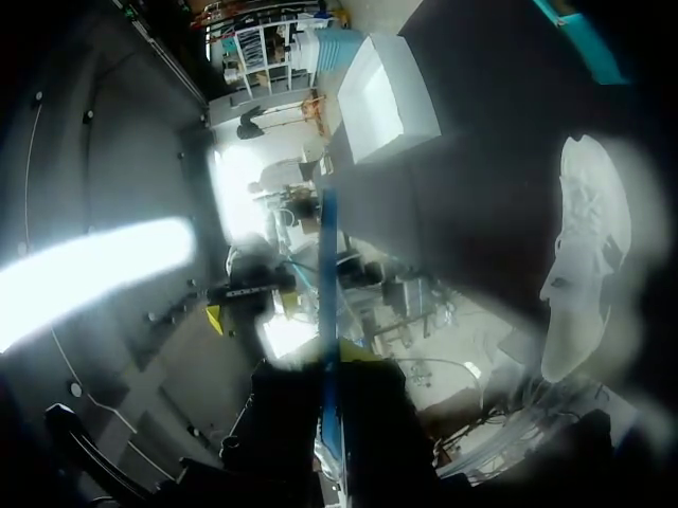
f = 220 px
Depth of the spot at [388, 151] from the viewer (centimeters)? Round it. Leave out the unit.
57
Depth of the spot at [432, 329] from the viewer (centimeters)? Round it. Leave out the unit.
217
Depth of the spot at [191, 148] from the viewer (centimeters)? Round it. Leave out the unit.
367
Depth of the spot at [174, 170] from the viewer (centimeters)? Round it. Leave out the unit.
314
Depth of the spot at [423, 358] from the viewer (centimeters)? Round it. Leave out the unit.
253
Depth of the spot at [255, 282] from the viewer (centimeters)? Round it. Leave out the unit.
33
